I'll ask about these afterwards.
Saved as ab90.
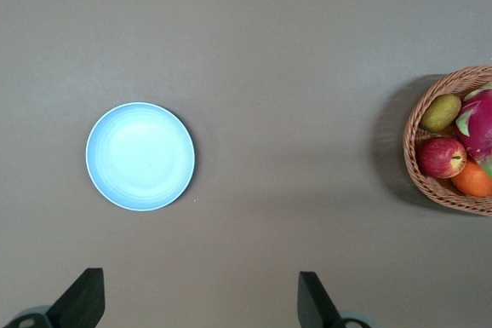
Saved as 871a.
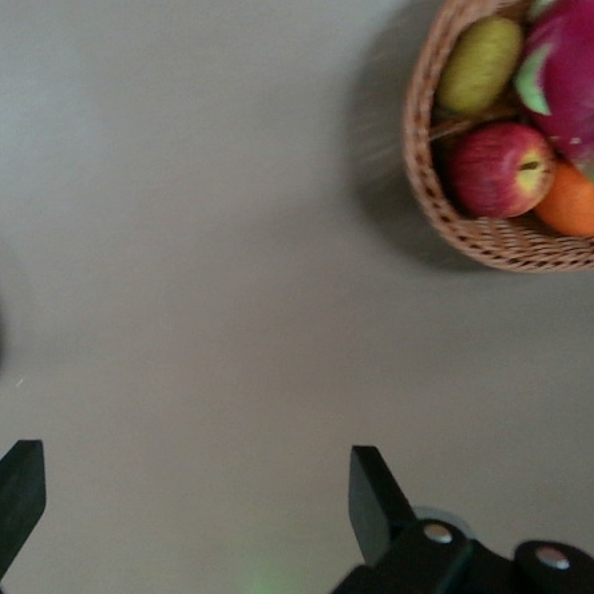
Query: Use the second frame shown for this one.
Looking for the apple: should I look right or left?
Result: Right
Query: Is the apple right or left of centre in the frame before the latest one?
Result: Right
